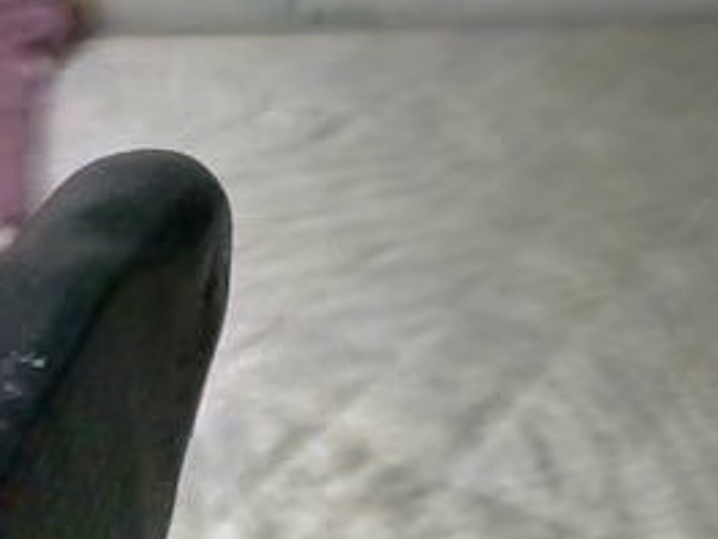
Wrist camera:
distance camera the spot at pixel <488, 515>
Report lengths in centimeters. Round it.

70 centimeters

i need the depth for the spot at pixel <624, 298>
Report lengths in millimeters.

916 millimeters

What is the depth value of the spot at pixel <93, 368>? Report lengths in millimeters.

75 millimeters

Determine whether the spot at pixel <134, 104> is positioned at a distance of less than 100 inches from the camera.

Yes

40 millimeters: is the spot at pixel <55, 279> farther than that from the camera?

Yes

